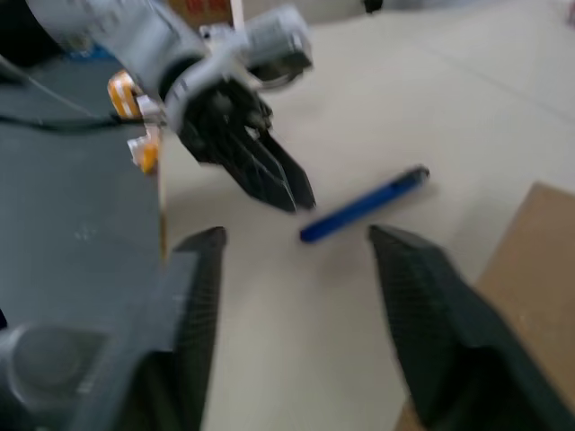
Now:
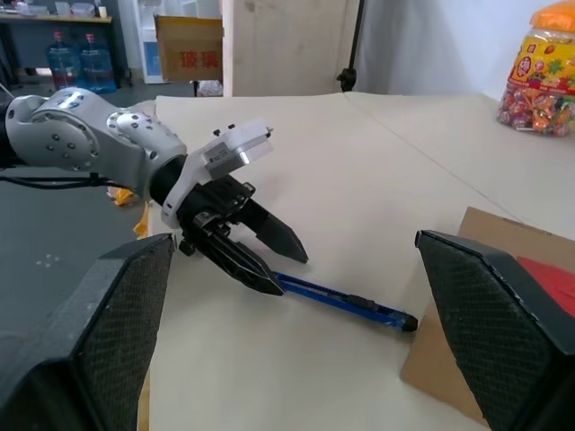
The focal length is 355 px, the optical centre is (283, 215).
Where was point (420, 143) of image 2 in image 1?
[471, 62]
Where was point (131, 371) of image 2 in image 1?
on the gripper
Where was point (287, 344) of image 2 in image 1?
[340, 324]
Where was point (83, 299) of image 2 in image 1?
on the gripper
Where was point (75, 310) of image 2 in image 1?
on the gripper
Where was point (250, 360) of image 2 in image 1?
[297, 347]
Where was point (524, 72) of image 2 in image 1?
out of view
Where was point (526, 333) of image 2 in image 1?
on the gripper
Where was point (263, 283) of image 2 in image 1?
moved
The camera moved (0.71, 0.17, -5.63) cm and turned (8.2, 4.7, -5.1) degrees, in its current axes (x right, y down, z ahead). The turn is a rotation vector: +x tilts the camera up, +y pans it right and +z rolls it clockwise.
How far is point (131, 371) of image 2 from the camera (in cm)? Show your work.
Same point in image 1: it moves with the camera, so can't triangulate
Depth by eye ~ 7.1 cm
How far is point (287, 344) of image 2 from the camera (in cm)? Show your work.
Same point in image 1: (340, 324)
Lens distortion: small
Without the rotation = (340, 324) rotated by (-8.2, -4.7, 5.1) degrees = (300, 385)
Disparity in y = 385 - 344 = 41 px
Pixels from centre = 385 - 215 = 170 px
Depth = (focal length * move down - pixels from centre * move ahead) / disparity = (355 * 0.17 - 170 * (-5.63)) / 41 = (60.35 - (-957.1)) / 41 = 1017.45 / 41 = 24.8 cm
